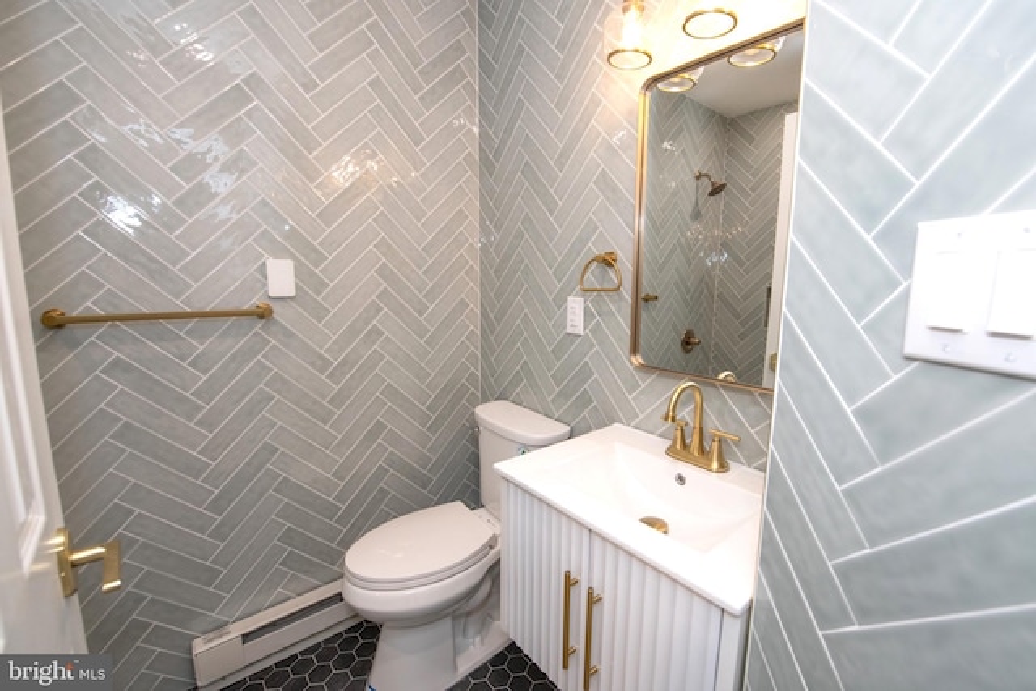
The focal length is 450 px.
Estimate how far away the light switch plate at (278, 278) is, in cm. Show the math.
Endpoints: (280, 258), (280, 298)
True size ≈ 13.4 cm
Size in the image = 298 - 258 = 40 px
Depth = focal length * true size / size in the image = 450 * 13.4 / 40 = 150.8 cm
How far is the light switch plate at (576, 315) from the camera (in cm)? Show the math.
Endpoints: (575, 295), (575, 335)
True size ≈ 13.6 cm
Size in the image = 335 - 295 = 40 px
Depth = focal length * true size / size in the image = 450 * 13.6 / 40 = 153.0 cm
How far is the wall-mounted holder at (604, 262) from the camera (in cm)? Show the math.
Endpoints: (578, 278), (622, 278)
True size ≈ 13.5 cm
Size in the image = 622 - 578 = 44 px
Depth = focal length * true size / size in the image = 450 * 13.5 / 44 = 138.1 cm
